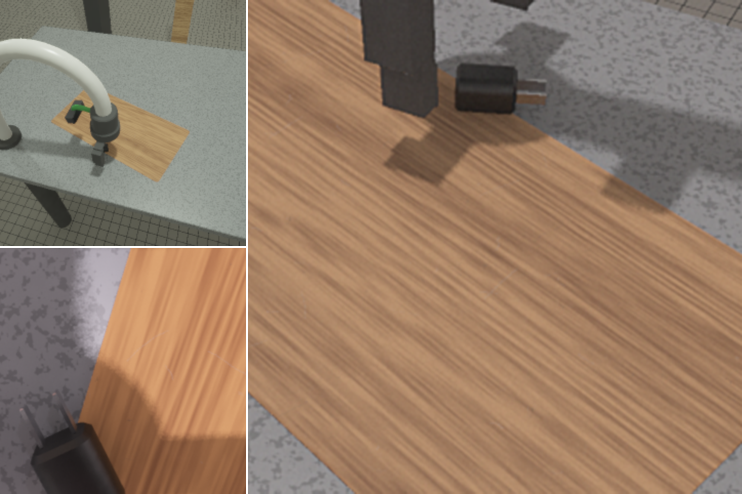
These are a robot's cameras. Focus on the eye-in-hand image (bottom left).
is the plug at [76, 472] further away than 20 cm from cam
nope
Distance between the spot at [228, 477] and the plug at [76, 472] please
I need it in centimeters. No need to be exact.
about 6 cm
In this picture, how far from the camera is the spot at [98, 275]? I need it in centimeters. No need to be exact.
about 14 cm
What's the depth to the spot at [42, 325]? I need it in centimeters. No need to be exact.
about 14 cm
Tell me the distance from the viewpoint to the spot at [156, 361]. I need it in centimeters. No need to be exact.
about 15 cm
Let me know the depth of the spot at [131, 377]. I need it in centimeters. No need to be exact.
about 15 cm
